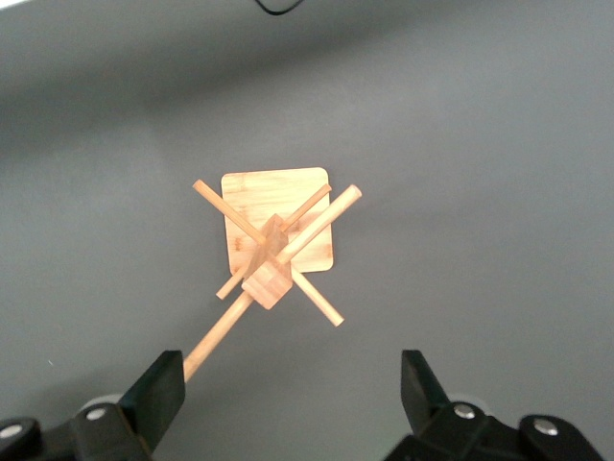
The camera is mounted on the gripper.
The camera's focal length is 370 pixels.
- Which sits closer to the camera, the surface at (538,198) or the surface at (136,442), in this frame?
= surface at (136,442)
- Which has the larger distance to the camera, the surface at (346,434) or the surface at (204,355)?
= surface at (346,434)
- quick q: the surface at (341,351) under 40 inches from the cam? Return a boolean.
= true
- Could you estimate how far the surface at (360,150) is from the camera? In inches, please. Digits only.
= 22.7
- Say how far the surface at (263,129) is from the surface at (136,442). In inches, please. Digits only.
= 20.3
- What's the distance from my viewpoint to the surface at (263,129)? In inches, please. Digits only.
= 22.1
